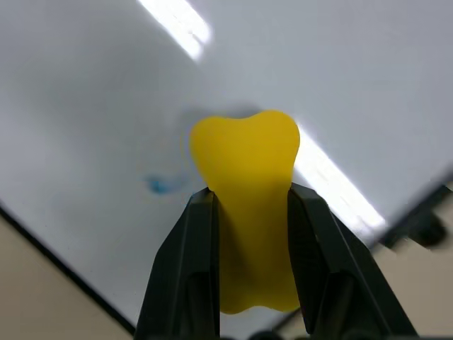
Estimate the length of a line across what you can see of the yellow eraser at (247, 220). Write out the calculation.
True size ≈ 6.2 cm
Endpoints: (243, 118), (251, 307)
Size in pixels = √((251 - 243)² + (307 - 118)²) = 189 px
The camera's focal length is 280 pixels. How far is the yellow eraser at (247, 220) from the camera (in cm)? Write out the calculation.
Depth = focal length · true size / size in pixels = 280 · 6.2 / 189 = 9.2 cm
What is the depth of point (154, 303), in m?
0.058
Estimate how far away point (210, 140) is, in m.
0.088
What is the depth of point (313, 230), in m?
0.069
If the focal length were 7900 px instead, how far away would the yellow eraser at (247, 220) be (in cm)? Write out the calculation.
Depth = focal length · true size / size in pixels = 7900 · 6.2 / 189 = 259.2 cm
